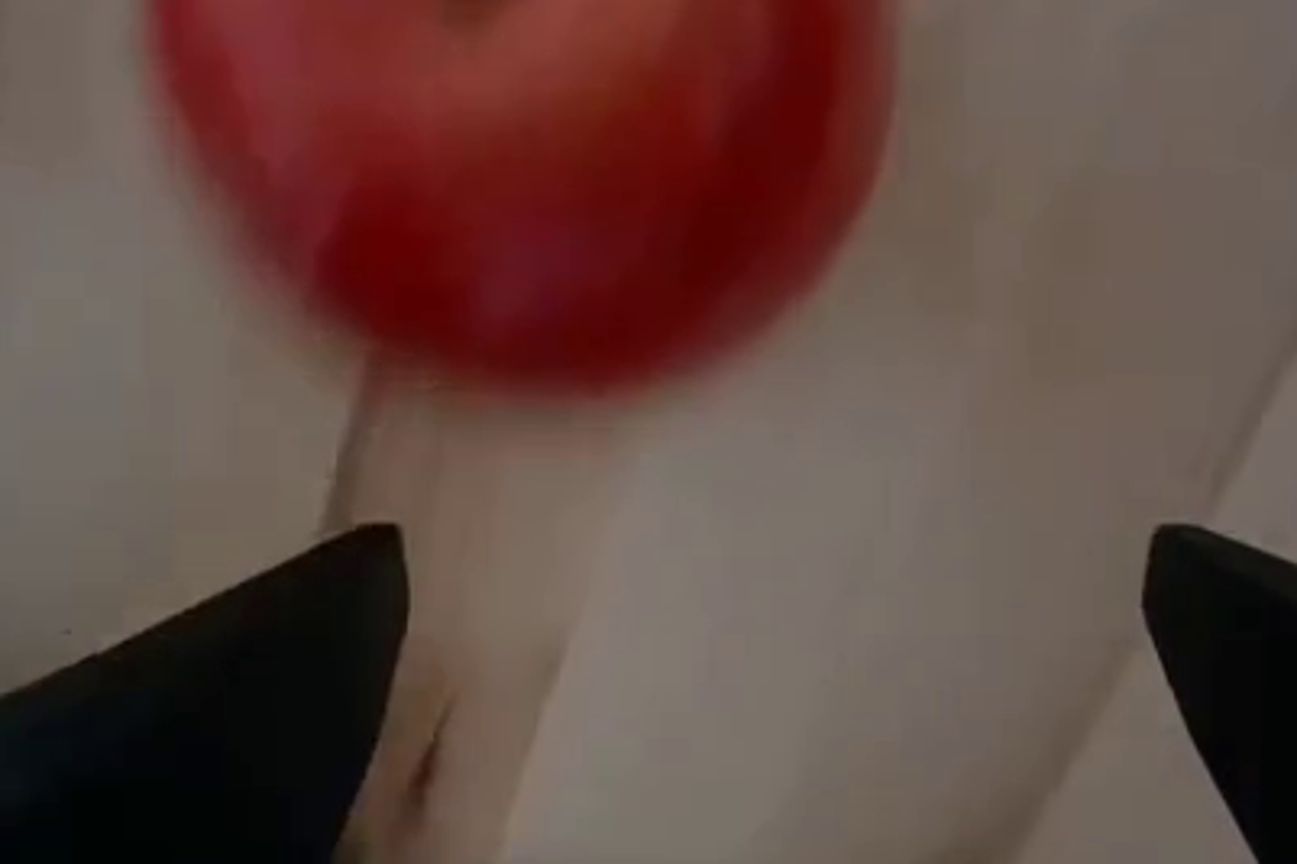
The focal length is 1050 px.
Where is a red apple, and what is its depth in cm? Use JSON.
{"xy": [522, 11], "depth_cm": 14.9}
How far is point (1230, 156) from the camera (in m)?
0.158
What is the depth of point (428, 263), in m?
0.159
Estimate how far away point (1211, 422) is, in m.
0.171
